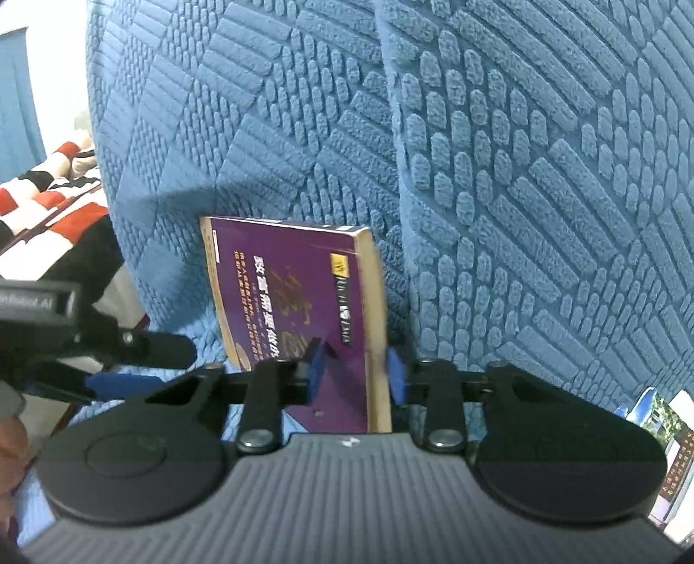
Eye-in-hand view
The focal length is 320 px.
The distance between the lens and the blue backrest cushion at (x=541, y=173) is 113 mm.
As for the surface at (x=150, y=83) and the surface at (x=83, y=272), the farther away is the surface at (x=83, y=272).
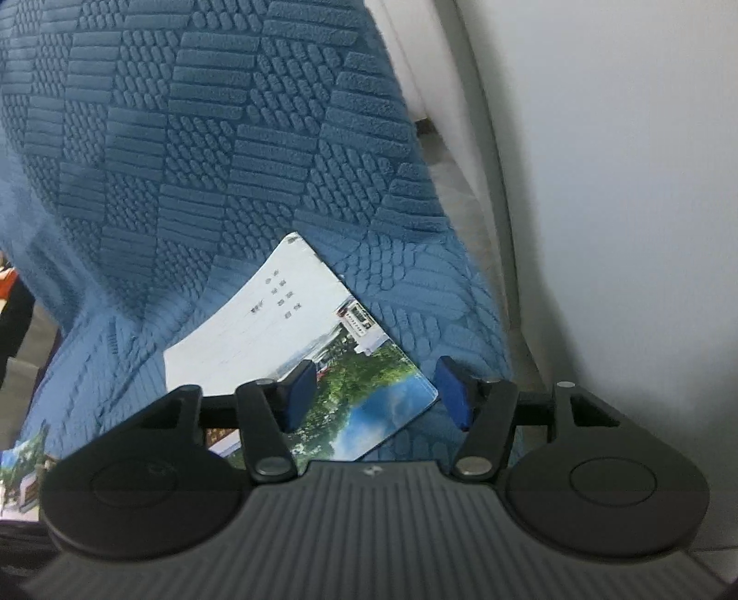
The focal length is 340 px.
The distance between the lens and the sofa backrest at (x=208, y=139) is 208 mm.
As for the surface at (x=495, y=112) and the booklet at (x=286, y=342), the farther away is the surface at (x=495, y=112).
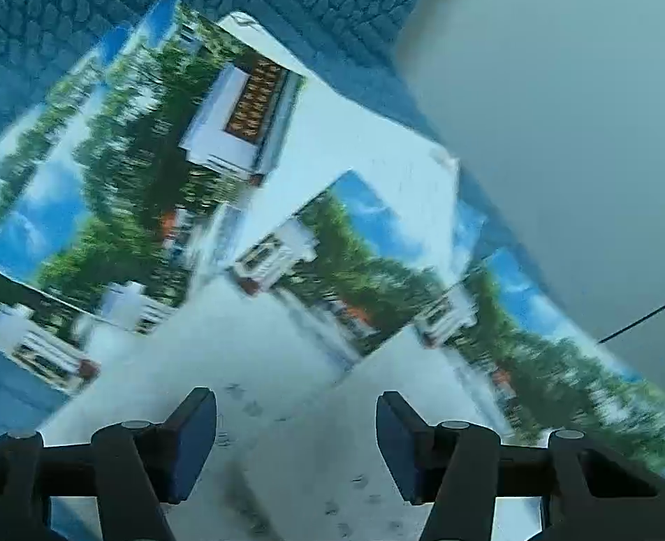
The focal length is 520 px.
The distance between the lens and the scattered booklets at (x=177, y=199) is 205 mm.
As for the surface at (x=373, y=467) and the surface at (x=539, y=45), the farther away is the surface at (x=539, y=45).
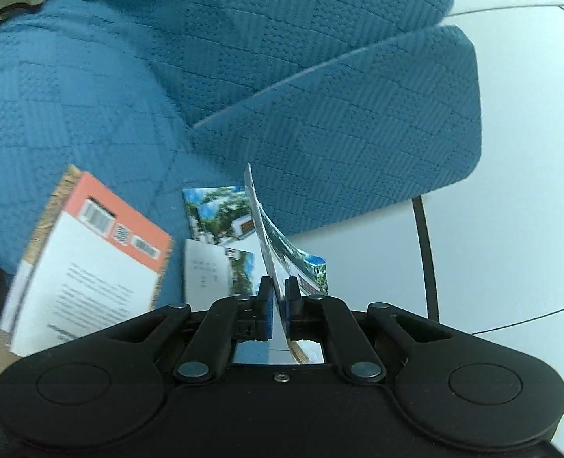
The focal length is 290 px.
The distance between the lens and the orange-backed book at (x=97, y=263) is 268 mm.
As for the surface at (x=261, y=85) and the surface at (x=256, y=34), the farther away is the surface at (x=261, y=85).
